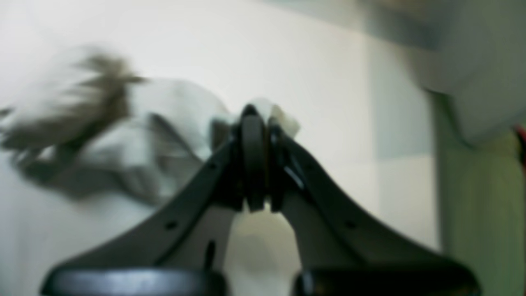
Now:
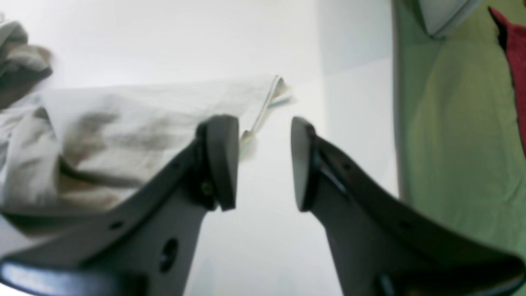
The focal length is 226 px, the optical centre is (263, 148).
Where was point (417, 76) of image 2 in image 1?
[452, 175]
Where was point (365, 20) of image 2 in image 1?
[412, 116]
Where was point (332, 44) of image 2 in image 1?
[384, 133]
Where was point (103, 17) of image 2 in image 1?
[196, 69]
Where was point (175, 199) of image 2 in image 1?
on the gripper
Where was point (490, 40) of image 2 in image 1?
[512, 154]
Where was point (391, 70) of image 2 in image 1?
[431, 166]
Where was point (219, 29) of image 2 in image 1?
[293, 100]
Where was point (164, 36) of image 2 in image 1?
[247, 97]
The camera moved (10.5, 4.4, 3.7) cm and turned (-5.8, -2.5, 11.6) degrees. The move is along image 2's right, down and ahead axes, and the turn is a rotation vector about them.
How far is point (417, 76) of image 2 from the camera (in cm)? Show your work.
Same point in image 1: (452, 175)
Lens distortion: small
With the camera's turn undone = (452, 175) rotated by (5.8, 2.5, -11.6) degrees = (469, 112)
Parallax in x = 469 - 417 = 52 px
Pixels from centre = 469 - 263 = 206 px
Depth = (focal length × move right - pixels from centre × move ahead) / parallax = (226 × 10.5 - 206 × 3.7) / 52 = (2373 - 762.2) / 52 = 1610.8 / 52 = 31.0 cm
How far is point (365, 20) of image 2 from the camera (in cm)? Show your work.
Same point in image 1: (412, 116)
Lens distortion: small
With the camera's turn undone = (412, 116) rotated by (5.8, 2.5, -11.6) degrees = (418, 59)
Parallax in x = 418 - 365 = 53 px
Pixels from centre = 418 - 263 = 155 px
Depth = (focal length × move right - pixels from centre × move ahead) / parallax = (226 × 10.5 - 155 × 3.7) / 53 = (2373 - 573.5) / 53 = 1799.5 / 53 = 34.0 cm
